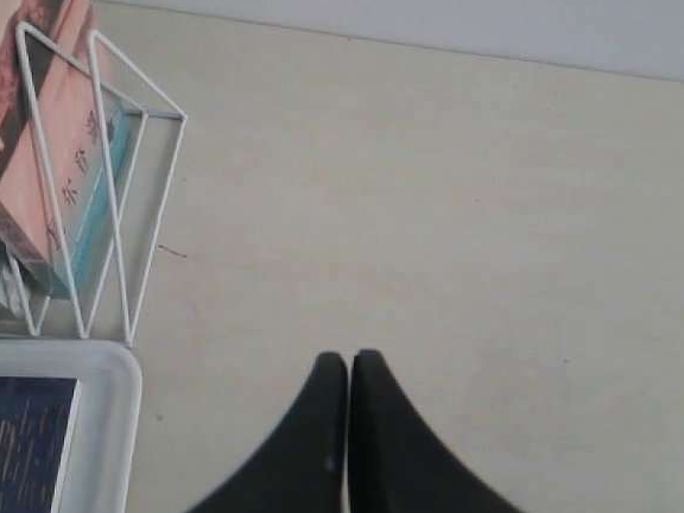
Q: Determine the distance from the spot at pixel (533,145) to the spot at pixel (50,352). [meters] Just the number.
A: 0.401
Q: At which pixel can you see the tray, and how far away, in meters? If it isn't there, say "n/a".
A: (102,381), 0.384m
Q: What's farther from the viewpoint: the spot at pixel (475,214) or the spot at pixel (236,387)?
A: spot at pixel (475,214)
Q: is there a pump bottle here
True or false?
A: false
